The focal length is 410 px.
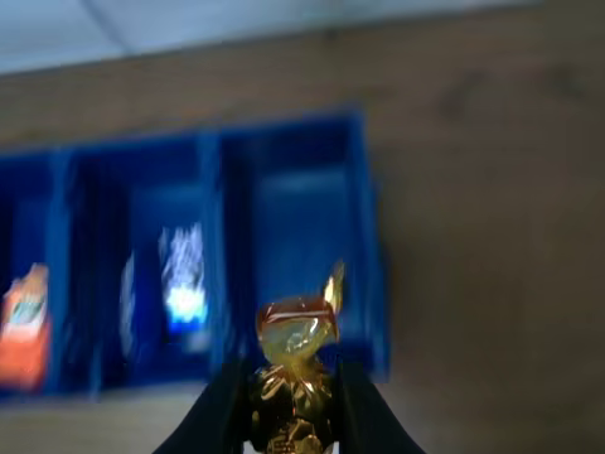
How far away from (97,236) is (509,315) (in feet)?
0.981

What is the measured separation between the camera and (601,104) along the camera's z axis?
33.6 cm

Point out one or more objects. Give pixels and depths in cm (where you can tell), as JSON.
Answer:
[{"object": "blue plastic three-compartment tray", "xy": [368, 240], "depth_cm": 23.8}, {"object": "gold foil-wrapped candy", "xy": [299, 331]}]

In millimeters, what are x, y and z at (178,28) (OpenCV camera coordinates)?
(-107, -172, 356)

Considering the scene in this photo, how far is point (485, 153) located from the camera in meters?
0.332

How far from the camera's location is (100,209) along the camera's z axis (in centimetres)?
28.4

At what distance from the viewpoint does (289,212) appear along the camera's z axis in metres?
0.327

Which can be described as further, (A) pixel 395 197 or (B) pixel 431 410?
(A) pixel 395 197

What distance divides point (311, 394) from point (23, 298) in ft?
0.916

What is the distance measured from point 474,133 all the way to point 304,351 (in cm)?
30.6

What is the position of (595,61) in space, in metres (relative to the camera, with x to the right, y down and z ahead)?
(0.244, -0.138, 0.344)

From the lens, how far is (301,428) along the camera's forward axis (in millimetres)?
81

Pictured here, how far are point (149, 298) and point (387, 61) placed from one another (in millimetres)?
276

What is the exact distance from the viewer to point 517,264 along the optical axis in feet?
1.021

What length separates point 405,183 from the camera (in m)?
0.331

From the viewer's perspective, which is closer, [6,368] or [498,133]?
[6,368]

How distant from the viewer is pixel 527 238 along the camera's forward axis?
12.40 inches

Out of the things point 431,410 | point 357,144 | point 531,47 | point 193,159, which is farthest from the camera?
point 531,47
